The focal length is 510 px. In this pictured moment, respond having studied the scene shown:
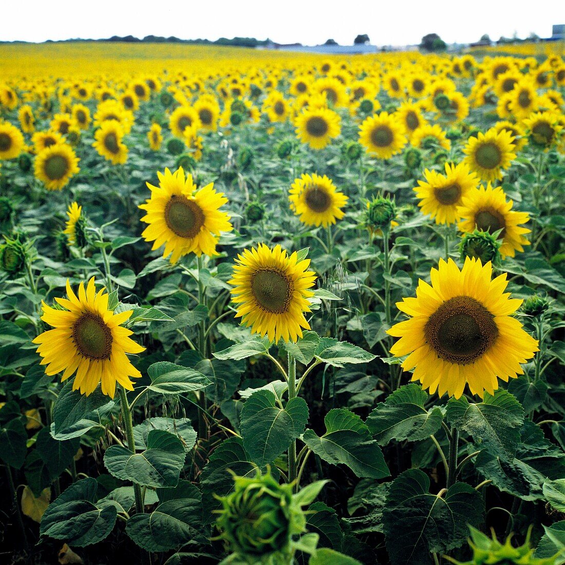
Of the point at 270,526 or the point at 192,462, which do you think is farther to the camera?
the point at 192,462

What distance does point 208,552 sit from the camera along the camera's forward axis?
170 cm

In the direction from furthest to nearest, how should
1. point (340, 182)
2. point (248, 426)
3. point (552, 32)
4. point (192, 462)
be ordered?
point (552, 32), point (340, 182), point (192, 462), point (248, 426)

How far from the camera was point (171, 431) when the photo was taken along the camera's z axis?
6.23 feet

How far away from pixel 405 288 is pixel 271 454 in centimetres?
149

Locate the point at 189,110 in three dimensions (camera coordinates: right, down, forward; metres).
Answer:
(-1.13, -2.09, 6.24)

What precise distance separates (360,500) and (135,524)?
0.95 metres

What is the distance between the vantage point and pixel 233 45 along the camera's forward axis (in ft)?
127

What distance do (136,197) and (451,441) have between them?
4.30 m

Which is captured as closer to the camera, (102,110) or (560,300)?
(560,300)

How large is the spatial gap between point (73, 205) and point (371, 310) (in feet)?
6.70

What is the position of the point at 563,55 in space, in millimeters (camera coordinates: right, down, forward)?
(5764, -4642, 10508)

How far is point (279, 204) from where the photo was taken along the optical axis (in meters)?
4.27

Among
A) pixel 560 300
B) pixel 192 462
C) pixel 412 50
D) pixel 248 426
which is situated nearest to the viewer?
pixel 248 426

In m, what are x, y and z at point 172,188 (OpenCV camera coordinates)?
(-0.51, -0.43, 2.38)

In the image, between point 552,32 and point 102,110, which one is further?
point 552,32

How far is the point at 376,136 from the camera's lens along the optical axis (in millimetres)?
4652

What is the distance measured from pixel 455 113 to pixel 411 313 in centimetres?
619

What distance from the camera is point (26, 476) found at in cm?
216

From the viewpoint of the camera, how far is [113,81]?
13359 millimetres

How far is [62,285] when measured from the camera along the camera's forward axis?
2602 mm

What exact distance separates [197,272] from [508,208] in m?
1.53

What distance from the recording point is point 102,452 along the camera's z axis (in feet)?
7.02
